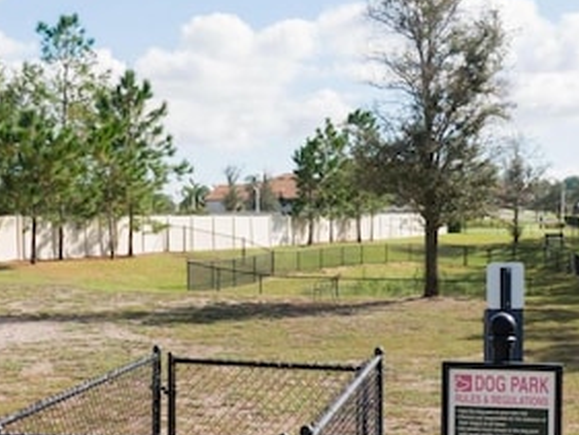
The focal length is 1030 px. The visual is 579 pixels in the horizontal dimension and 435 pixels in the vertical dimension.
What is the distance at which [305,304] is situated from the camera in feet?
96.3

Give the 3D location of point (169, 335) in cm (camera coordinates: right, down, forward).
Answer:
(-249, 245, 2134)

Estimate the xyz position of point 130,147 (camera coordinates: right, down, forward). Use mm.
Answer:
(-8322, -3623, 54652)

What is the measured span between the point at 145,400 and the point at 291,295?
25706mm

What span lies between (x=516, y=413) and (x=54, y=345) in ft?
52.4

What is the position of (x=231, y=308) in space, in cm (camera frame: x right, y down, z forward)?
(-158, 250, 2813)

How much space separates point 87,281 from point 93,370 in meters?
26.8

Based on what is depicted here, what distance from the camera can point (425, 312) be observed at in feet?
87.8

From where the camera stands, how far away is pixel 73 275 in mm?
43786

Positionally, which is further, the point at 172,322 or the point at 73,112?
the point at 73,112

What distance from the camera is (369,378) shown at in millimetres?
7090

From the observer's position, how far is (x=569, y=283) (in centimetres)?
3811

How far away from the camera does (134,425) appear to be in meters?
8.27

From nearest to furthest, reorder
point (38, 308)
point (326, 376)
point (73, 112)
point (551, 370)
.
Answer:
point (551, 370), point (326, 376), point (38, 308), point (73, 112)

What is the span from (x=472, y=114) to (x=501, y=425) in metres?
27.0

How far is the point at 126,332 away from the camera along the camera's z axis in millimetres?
21576

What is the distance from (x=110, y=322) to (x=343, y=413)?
60.2 feet

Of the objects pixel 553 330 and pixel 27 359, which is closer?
pixel 27 359

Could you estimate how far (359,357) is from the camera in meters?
17.8

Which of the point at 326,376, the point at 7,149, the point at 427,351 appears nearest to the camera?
the point at 326,376

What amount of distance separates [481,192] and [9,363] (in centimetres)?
1736

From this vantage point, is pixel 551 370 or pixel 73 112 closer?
pixel 551 370

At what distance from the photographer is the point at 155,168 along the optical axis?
185ft
